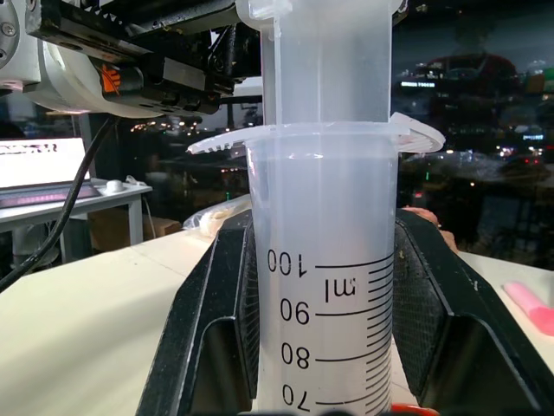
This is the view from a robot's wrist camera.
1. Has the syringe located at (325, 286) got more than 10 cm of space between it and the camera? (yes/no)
no
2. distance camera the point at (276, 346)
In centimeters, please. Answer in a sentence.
The point at (276, 346) lies at roughly 7.8 cm from the camera.
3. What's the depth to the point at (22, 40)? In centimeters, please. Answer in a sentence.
The point at (22, 40) has a depth from the camera of 16.0 cm.
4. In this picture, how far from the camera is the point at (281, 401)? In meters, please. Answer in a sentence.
The range from the camera to the point at (281, 401) is 0.079 m.
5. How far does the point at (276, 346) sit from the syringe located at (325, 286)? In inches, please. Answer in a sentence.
A string stretched from the syringe located at (325, 286) to the point at (276, 346) would measure 0.8 in.
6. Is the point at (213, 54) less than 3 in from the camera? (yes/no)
no
